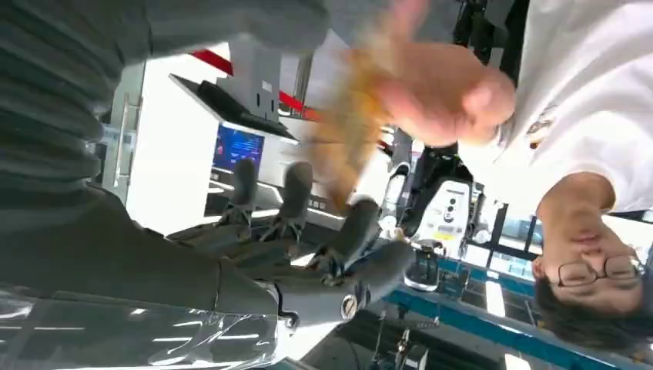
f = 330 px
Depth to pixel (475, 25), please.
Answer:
about 180.2 centimeters
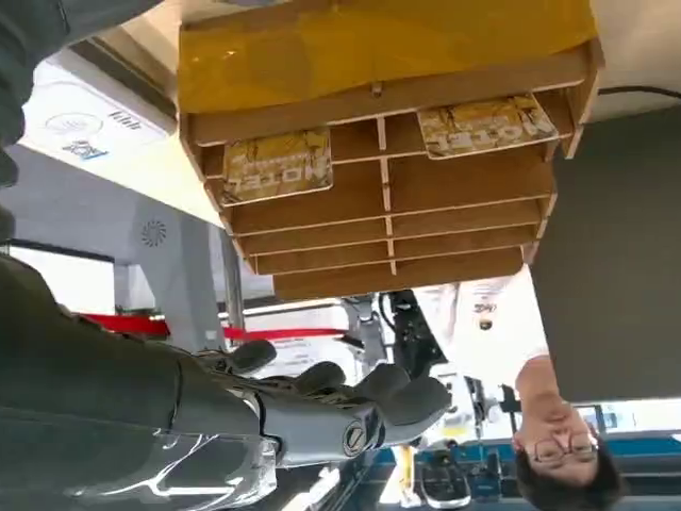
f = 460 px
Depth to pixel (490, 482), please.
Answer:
about 416.0 centimeters
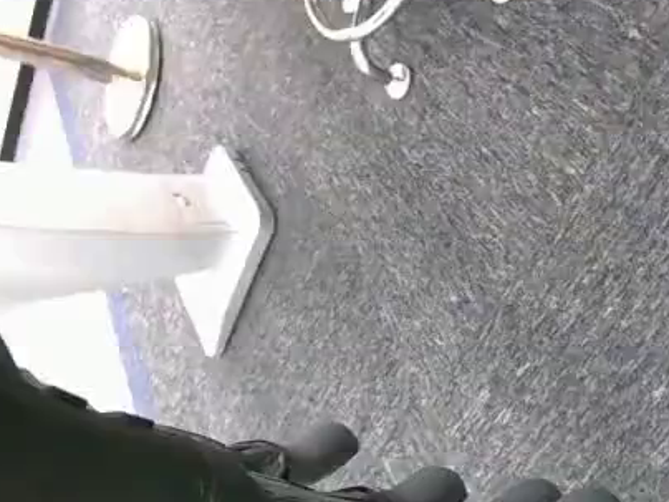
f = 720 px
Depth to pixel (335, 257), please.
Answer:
about 114.9 centimeters
